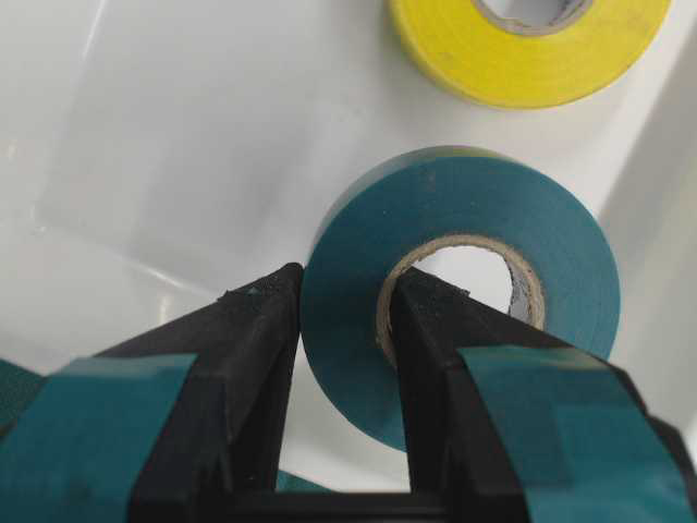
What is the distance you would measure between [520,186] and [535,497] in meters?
0.07

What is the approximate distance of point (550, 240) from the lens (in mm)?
128

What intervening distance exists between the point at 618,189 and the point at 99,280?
15.8 centimetres

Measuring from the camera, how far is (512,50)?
18.0 centimetres

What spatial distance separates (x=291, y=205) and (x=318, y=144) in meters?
0.02

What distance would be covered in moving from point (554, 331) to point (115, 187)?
0.449 feet

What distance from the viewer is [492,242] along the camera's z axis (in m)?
0.13

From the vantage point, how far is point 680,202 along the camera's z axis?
0.653ft

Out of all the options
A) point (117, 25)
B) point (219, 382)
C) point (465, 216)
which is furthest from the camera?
point (117, 25)

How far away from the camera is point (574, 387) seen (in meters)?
0.08

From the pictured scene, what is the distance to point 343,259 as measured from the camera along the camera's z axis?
12.9 cm

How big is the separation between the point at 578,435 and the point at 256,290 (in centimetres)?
7.9

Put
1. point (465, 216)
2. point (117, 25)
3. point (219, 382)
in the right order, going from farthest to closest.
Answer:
point (117, 25) → point (465, 216) → point (219, 382)

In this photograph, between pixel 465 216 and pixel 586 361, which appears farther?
pixel 465 216

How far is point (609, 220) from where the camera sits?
0.21 m

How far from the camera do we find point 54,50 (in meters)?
0.19

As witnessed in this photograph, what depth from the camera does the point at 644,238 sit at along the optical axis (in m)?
0.21

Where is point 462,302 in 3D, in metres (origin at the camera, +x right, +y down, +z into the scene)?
(0.021, 0.008, 0.115)

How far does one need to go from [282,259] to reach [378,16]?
7.7 centimetres

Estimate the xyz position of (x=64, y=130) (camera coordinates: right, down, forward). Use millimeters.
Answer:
(-81, -37, 204)

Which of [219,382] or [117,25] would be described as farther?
[117,25]

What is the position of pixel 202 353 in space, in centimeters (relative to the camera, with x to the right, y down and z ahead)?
(-1.8, 1.3, 9.2)
